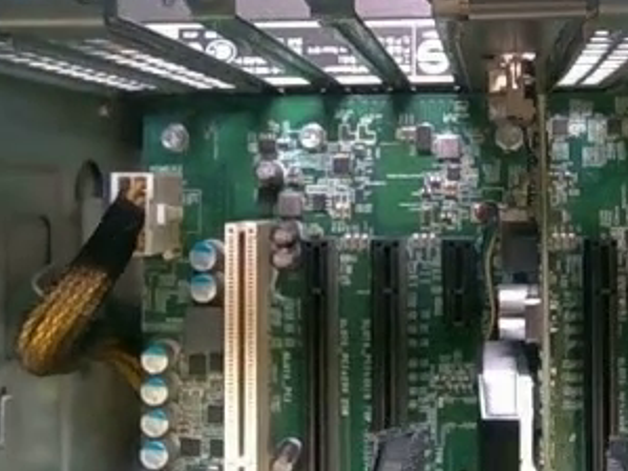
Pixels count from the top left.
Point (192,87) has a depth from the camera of 23.7 centimeters.
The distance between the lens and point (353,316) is 25.0 centimeters.
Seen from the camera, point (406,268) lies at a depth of 24.6 centimeters.
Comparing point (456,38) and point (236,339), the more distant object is point (236,339).
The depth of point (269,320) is 25.5 centimeters.
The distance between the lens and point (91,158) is 24.7 centimeters.
